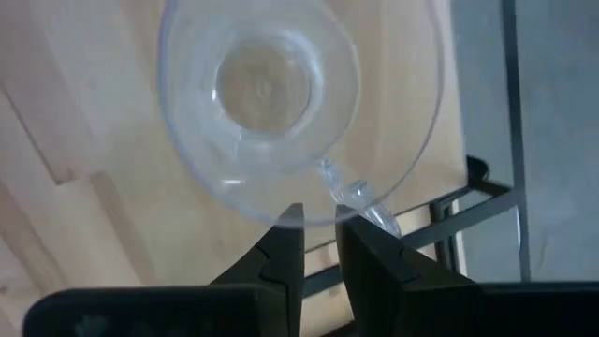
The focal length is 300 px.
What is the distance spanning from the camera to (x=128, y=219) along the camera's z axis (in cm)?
28.7

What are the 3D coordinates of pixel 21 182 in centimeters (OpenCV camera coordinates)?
(-23.5, 1.2, 25.6)

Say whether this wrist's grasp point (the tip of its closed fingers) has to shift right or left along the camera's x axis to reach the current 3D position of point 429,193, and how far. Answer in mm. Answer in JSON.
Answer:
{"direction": "right", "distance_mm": 74}

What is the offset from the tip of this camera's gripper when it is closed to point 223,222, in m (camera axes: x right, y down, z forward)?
(-0.088, 0.038, 0.206)

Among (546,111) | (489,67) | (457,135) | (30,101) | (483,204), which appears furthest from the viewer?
(546,111)

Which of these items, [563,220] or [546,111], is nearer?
[546,111]

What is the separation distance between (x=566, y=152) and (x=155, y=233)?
6.821ft

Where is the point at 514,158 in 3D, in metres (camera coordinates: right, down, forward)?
(1.098, -0.047, 1.532)

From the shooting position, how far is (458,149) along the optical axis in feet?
0.649

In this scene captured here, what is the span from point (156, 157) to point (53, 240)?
116 millimetres

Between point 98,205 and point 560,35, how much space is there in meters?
1.971

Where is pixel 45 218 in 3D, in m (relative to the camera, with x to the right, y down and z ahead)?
(-0.224, 0.045, 0.267)

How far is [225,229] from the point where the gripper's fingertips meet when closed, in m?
0.230

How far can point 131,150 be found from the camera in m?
0.276

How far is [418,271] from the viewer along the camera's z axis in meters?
0.064

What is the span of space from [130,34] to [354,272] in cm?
27.2

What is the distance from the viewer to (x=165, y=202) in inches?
11.62

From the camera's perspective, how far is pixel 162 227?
0.299m

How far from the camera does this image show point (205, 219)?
0.310 m

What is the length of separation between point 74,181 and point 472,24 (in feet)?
5.014

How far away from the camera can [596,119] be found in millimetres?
1635

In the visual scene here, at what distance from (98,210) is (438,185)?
0.287 metres

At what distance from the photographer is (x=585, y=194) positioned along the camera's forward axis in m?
1.748

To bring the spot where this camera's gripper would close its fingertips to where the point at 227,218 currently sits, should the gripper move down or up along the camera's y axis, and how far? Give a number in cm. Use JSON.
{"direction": "down", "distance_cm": 3.4}

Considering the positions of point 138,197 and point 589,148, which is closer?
point 138,197

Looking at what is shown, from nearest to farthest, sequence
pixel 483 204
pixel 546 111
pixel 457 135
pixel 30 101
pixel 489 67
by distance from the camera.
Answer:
1. pixel 483 204
2. pixel 457 135
3. pixel 30 101
4. pixel 489 67
5. pixel 546 111

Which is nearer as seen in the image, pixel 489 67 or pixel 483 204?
pixel 483 204
